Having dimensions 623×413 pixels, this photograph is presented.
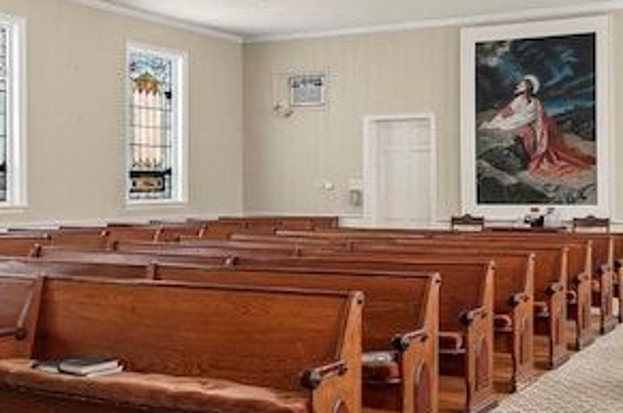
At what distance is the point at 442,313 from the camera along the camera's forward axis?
175 inches

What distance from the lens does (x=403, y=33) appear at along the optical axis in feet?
36.6

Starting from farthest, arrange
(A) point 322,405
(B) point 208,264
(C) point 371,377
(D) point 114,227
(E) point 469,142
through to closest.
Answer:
(E) point 469,142
(D) point 114,227
(B) point 208,264
(C) point 371,377
(A) point 322,405

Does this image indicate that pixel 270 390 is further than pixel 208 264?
No

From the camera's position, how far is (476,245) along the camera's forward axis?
602 centimetres

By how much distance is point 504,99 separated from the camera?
10.3 m

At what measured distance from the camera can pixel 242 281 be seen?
4301 millimetres

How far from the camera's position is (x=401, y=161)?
11380mm

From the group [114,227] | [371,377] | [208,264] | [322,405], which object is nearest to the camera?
[322,405]

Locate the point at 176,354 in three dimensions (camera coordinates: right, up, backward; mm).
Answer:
(-586, -655, -3683)

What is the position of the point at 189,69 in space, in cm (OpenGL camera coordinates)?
(-166, 190, -1143)

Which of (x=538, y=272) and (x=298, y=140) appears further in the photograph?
(x=298, y=140)

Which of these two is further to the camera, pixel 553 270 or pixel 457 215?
pixel 457 215

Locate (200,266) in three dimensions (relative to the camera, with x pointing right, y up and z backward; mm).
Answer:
(-651, -358, -4943)

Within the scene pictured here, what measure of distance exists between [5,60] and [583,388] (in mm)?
7125

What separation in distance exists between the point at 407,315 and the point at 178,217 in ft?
25.2

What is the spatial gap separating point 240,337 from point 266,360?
0.16 m

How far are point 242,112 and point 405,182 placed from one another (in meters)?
2.82

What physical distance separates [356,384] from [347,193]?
8515mm

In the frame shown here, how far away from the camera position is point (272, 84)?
40.1 ft

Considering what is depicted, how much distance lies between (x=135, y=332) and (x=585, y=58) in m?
7.64

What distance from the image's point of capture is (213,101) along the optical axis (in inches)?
467

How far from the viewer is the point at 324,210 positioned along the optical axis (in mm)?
11906
